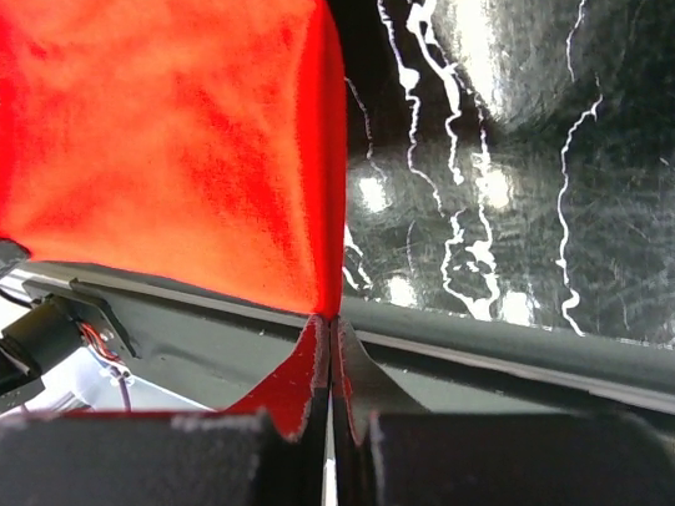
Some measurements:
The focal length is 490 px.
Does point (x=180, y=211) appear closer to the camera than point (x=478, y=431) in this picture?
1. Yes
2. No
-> 2. No
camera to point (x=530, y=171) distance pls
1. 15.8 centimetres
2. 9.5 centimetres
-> 1. 15.8 centimetres
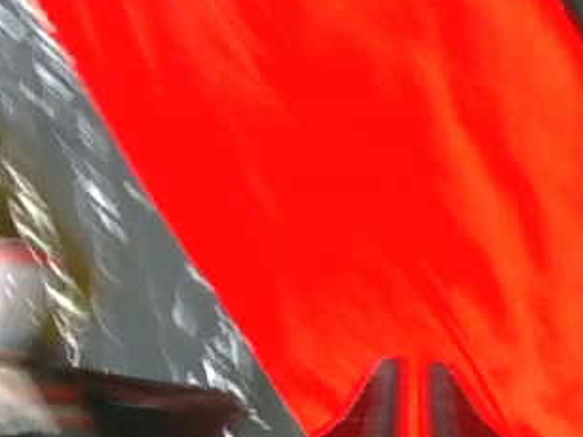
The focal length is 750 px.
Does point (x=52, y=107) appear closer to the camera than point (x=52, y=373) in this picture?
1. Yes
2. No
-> 2. No
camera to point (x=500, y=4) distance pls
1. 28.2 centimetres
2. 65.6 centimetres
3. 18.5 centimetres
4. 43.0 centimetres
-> 1. 28.2 centimetres
